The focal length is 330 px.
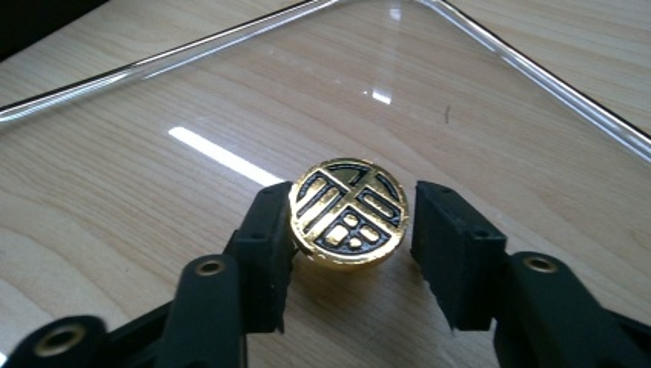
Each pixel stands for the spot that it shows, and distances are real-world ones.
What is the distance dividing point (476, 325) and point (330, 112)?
104 millimetres

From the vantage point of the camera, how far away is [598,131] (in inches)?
5.64

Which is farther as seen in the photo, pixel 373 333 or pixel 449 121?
pixel 449 121

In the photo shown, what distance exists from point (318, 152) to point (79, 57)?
138mm

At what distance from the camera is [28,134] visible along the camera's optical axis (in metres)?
0.142

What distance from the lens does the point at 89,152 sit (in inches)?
5.38

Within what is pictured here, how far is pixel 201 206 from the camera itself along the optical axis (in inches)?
4.88

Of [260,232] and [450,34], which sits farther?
[450,34]

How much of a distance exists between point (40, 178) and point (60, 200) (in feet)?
0.051

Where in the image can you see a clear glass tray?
(191, 92)

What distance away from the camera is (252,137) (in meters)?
0.141

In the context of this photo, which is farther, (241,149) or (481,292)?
(241,149)

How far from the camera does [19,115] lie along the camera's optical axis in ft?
0.483

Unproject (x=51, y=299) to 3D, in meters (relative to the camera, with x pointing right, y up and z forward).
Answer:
(-0.087, -0.037, 0.106)

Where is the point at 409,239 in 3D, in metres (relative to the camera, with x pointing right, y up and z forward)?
(0.025, -0.017, 0.100)

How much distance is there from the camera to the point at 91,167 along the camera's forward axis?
133mm

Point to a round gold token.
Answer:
(349,215)

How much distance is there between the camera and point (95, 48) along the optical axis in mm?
174
